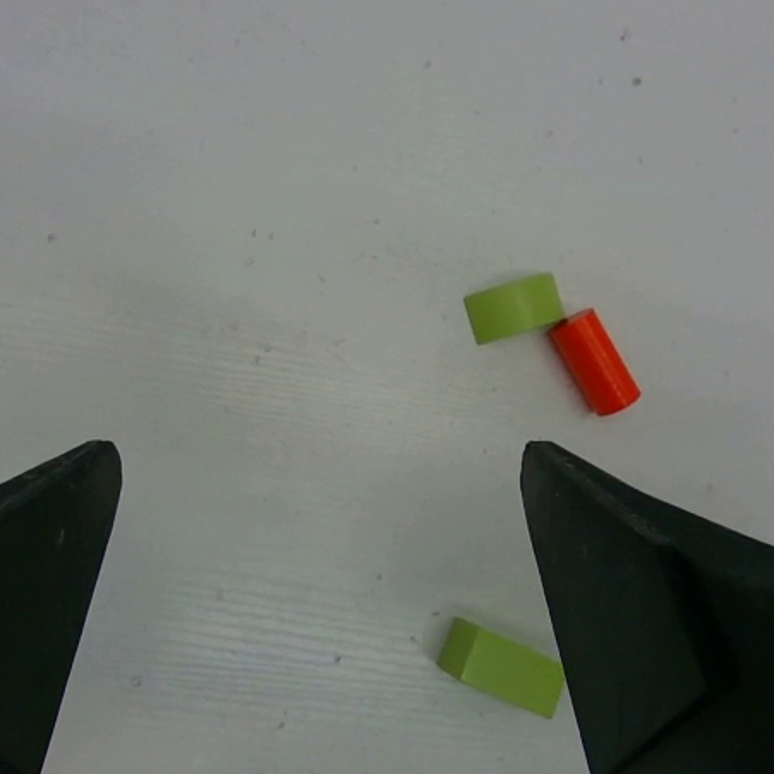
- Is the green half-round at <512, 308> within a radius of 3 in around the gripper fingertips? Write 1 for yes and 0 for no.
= 0
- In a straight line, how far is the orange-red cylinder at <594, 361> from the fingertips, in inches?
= 8.9
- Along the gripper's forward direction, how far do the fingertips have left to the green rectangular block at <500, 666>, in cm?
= 2.0
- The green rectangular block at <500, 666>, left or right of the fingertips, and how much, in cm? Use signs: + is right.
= +7.5
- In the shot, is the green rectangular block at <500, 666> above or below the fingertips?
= below
